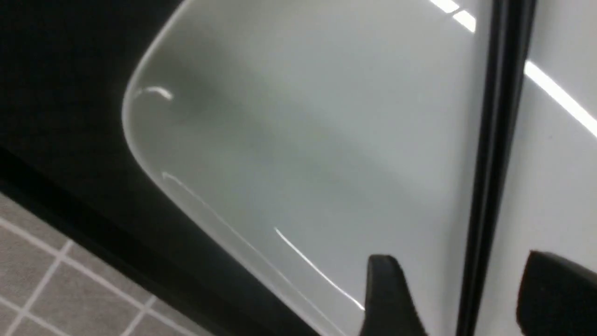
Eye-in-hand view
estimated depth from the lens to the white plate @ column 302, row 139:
7.6 inches
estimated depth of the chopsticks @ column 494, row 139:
7.6 inches
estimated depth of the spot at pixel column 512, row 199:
7.9 inches
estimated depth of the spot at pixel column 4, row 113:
7.6 inches
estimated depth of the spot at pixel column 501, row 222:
8.0 inches
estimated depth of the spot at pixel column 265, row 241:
8.2 inches
